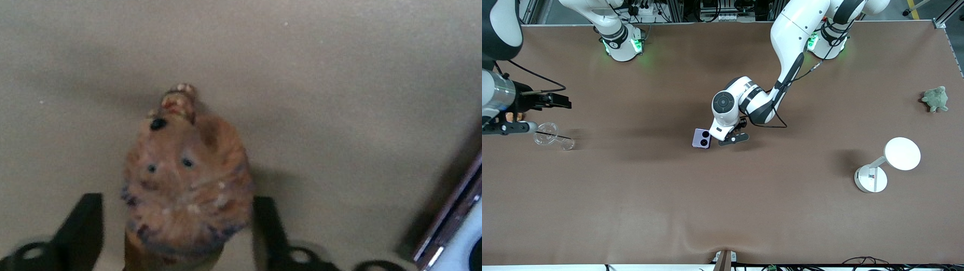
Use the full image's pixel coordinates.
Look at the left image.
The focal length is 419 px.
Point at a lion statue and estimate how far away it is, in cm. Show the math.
Location: (181, 194)
Opposite edges: (124, 205), (252, 210)
Apparent size = √((252 − 124)² + (210 − 205)²) = 128 px
Real size ≈ 2.9 cm
Depth = focal length × real size ÷ apparent size = 419 × 2.9 ÷ 128 = 9.5 cm
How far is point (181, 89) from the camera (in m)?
0.15
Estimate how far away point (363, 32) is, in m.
0.14
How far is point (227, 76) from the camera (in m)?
0.15
